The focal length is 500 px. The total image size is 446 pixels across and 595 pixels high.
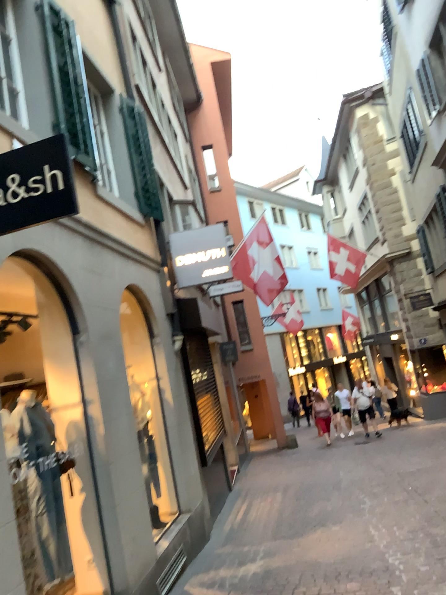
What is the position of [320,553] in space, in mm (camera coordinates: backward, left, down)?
(-4555, -904, 2401)

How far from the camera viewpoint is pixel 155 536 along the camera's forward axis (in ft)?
14.7

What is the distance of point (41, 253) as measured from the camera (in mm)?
3674

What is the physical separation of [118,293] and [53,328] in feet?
3.10

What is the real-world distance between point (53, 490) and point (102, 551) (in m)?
0.76

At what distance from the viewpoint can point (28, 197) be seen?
2334 millimetres

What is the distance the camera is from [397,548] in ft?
14.4

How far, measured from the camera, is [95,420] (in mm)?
3941

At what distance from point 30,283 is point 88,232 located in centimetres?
69

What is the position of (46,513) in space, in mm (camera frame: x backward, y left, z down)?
(-3389, 1196, 1517)

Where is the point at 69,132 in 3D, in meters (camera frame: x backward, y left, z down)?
(-4.45, 1.36, -1.42)

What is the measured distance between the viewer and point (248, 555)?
4.86m

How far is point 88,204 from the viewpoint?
4.61m

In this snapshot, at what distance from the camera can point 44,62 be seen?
14.5ft

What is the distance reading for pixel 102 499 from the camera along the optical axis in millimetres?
3852
